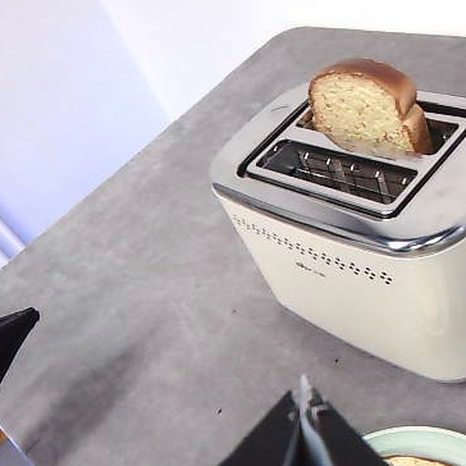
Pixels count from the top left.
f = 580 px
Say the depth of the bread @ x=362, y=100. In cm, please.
43 centimetres.
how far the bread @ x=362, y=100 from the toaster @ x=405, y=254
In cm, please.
14 centimetres.
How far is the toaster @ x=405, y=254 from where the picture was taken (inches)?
14 inches.
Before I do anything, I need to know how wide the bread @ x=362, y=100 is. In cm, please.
7 centimetres.
